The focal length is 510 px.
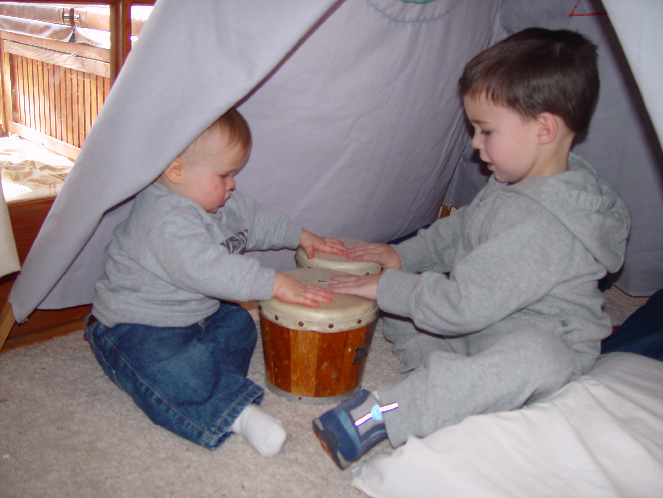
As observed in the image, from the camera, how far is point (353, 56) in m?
1.00

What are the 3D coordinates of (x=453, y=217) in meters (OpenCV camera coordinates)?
(0.28, -0.07, 1.17)

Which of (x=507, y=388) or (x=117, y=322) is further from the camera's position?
(x=117, y=322)

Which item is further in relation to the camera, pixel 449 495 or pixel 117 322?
pixel 117 322

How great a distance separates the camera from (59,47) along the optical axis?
104 cm

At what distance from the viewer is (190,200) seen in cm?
92

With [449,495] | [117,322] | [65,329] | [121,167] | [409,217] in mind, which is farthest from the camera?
[409,217]

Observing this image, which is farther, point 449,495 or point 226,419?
point 226,419

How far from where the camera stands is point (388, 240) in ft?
4.98

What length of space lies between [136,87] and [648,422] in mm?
918

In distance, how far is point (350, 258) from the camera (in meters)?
1.07

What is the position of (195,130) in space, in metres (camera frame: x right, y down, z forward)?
(-0.20, -0.18, 0.77)

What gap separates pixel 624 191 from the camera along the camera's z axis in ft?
4.26

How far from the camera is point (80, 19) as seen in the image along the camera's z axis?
96cm

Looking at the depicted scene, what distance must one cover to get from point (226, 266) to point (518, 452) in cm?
53

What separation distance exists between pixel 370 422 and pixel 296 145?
585 mm

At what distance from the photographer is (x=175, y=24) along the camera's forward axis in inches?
28.0

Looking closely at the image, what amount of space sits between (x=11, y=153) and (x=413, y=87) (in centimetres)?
86

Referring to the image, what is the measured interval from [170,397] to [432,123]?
86 centimetres

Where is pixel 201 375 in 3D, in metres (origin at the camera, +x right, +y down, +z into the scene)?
(-0.22, 0.22, 0.88)

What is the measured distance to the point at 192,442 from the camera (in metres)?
0.84

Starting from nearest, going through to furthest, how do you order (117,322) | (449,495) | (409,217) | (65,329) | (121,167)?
1. (449,495)
2. (121,167)
3. (117,322)
4. (65,329)
5. (409,217)

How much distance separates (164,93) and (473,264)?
553mm
